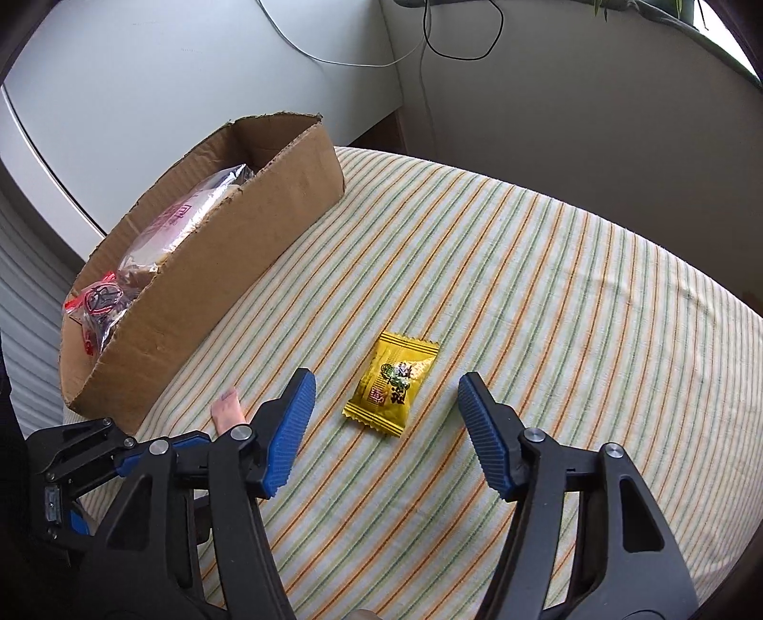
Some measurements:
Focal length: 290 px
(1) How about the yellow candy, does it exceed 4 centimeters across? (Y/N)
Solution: N
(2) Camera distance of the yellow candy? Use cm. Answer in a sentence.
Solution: From the viewpoint of this photo, the yellow candy is 11.8 centimeters away.
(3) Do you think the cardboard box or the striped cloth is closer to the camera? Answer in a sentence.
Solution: Of the cardboard box and the striped cloth, the one in front from the camera's view is the striped cloth.
